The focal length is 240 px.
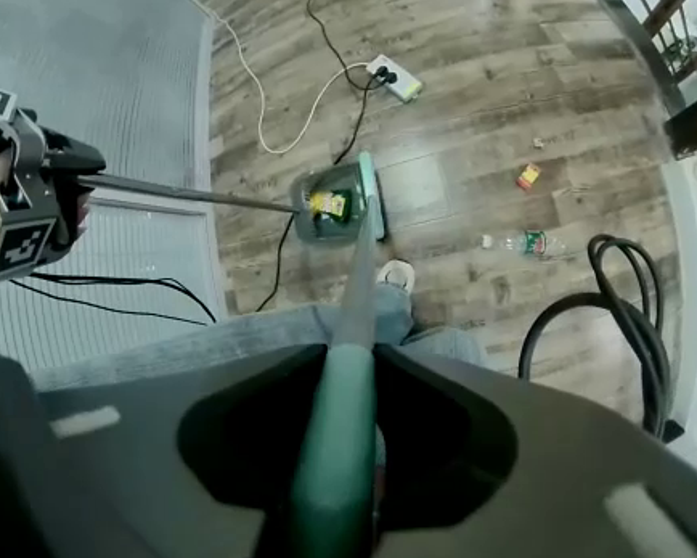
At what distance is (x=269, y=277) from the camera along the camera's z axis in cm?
94.6

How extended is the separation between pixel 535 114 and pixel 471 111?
0.719 ft

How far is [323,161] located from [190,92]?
0.886m

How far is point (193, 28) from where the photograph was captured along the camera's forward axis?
79.8 centimetres

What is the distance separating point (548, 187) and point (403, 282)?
549 millimetres

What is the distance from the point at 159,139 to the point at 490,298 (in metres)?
1.392

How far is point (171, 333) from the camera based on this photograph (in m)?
0.804

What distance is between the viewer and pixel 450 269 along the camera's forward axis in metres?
0.721

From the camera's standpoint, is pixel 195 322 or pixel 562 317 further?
pixel 195 322

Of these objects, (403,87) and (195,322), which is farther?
(195,322)

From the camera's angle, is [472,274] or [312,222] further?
[312,222]

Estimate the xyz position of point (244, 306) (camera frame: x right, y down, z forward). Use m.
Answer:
(-0.439, 0.126, 1.010)

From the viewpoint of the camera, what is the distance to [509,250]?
654mm

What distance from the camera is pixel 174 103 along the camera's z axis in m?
0.804

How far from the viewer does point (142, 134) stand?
683mm

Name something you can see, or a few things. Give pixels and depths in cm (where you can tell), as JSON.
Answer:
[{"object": "dustpan", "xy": [328, 209], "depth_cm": 81.3}, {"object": "green broom handle", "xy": [334, 428]}]

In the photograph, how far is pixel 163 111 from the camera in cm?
75.7

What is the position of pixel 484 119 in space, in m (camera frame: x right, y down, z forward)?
(0.441, -0.491, 0.608)
